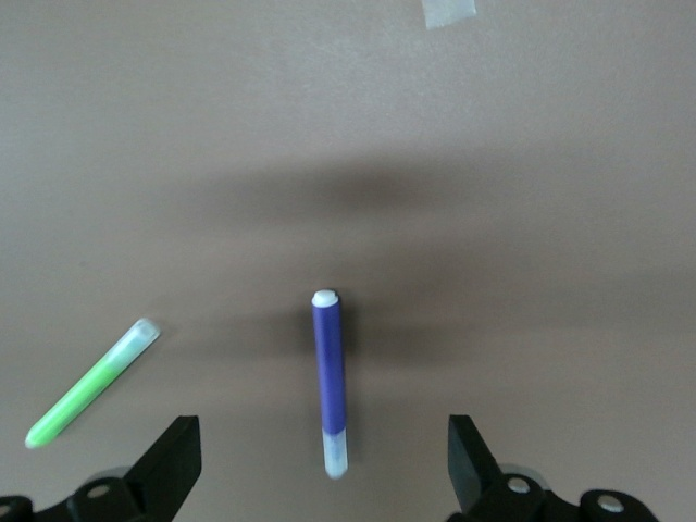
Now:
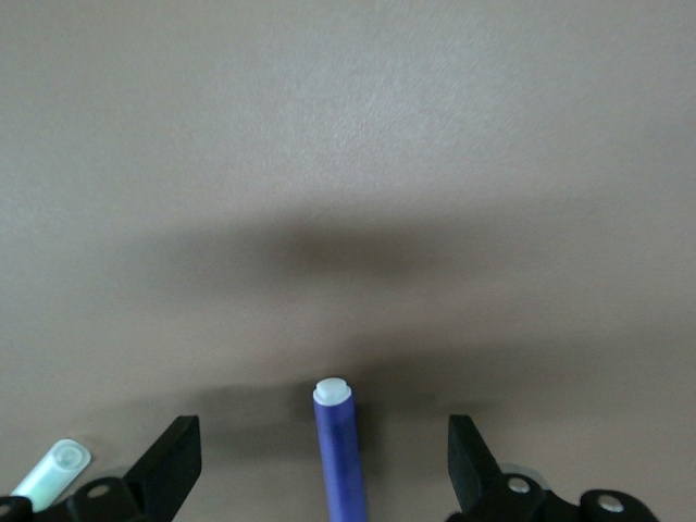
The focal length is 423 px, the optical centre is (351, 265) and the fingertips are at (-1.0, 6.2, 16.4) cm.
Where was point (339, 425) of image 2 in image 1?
[329, 321]
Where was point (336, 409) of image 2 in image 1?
[327, 310]
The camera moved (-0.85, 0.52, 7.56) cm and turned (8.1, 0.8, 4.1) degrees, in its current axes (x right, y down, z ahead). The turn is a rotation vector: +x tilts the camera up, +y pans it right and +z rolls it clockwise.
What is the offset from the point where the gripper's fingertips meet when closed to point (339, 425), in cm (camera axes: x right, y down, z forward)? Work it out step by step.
In image 1: (329, 321)
Lens distortion: small
Without the rotation = (329, 321) rotated by (-8.1, -0.8, -4.1) degrees = (329, 385)
Disparity in y = 385 - 425 = -40 px
Pixels from centre = 385 - 265 = 120 px
Depth = (focal length * move down - pixels from centre * move ahead) / disparity = (423 * 0.52 - 120 * 7.56) / (-40) = (219.96 - 907.2) / (-40) = -687.24 / (-40) = 17.2 cm
Right of the camera = (x - centre x) * depth / focal length = (339 - 351) * 17.2 / 423 = -0.5 cm
Down from the camera = (y - centre y) * depth / focal length = (425 - 265) * 17.2 / 423 = 6.5 cm
Offset = (right, down, depth) - fingertips = (-0.5, 6.5, 17.2) - (-1.0, 6.2, 16.4) = (0.5, 0.3, 0.8) cm
Between the fingers? maybe
